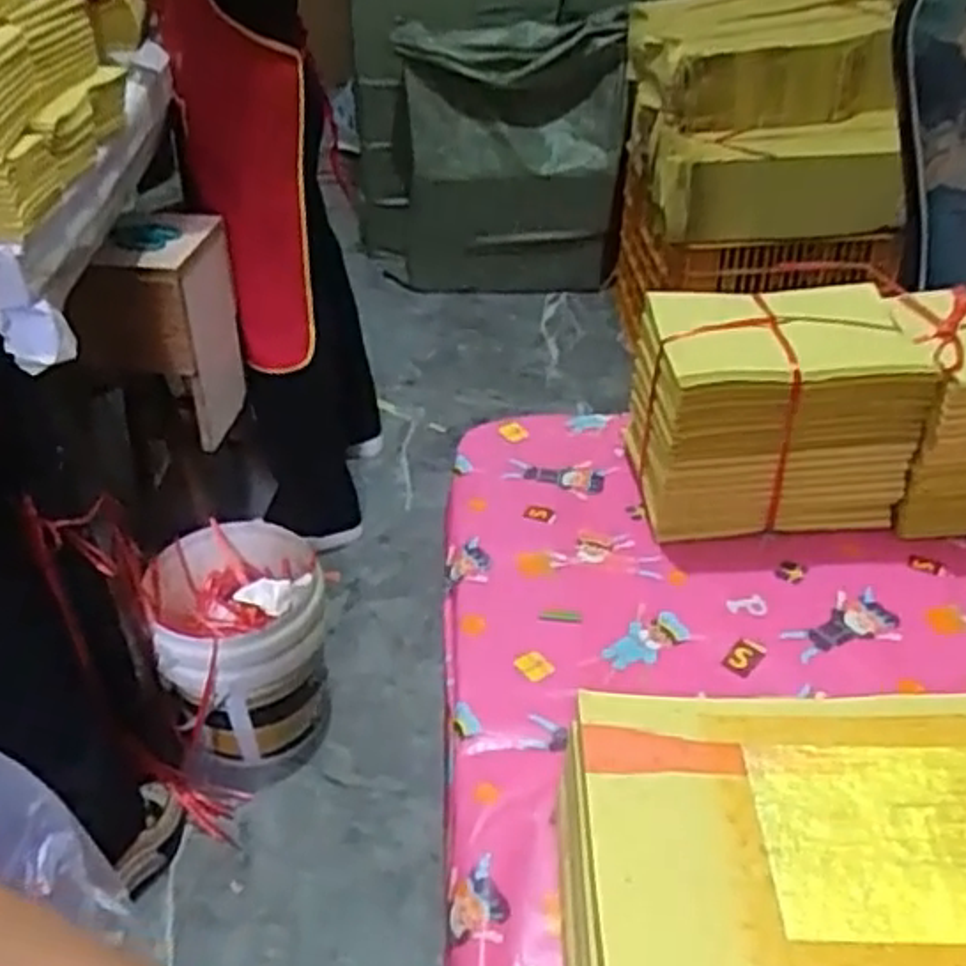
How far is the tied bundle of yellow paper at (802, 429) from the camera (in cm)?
69.7
